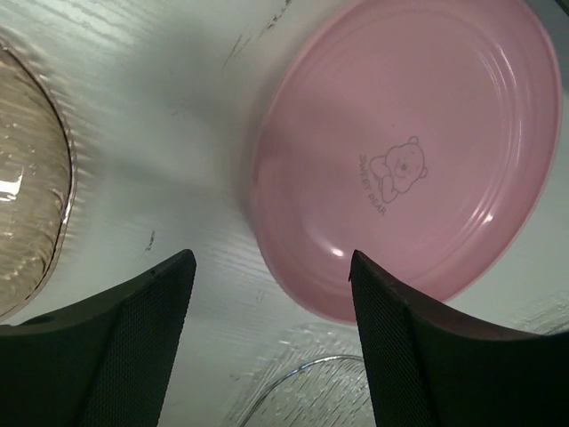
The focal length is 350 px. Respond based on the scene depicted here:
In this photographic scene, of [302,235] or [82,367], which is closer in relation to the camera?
[82,367]

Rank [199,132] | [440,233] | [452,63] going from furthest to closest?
[440,233] > [452,63] > [199,132]

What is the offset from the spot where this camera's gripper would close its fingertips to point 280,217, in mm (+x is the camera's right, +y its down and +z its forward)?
(4, -16, 54)

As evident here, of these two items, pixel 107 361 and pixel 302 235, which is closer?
pixel 107 361

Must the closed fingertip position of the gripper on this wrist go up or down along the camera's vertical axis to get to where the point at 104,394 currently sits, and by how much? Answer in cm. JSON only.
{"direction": "down", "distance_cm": 2.3}

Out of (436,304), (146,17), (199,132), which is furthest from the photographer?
(199,132)

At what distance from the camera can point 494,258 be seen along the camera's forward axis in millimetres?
245

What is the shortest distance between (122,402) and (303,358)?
187 millimetres

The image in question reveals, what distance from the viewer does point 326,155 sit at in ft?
0.649

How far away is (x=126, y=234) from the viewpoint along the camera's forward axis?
181mm

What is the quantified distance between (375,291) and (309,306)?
0.337 feet

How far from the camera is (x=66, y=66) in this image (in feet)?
0.476

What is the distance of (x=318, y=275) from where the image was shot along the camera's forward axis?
22.1cm

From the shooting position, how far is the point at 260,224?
198mm

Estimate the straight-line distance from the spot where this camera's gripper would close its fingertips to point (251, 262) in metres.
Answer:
0.064

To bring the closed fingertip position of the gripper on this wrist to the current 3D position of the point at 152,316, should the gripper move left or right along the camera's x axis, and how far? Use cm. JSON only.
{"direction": "left", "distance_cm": 3.4}

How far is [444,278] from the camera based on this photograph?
0.252m

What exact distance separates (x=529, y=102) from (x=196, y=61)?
200mm

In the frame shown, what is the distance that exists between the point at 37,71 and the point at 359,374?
28.5 centimetres

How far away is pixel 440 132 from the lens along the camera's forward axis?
21.5cm

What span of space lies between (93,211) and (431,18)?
8.01 inches

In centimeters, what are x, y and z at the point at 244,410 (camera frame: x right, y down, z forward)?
(-3.0, 14.3, 25.7)

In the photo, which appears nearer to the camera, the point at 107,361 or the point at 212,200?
the point at 107,361

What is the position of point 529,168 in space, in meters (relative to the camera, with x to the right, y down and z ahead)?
(0.165, -0.032, 0.232)

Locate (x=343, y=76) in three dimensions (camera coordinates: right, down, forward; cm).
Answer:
(3.1, -7.4, 18.4)

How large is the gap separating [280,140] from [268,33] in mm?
51

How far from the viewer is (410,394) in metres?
0.080
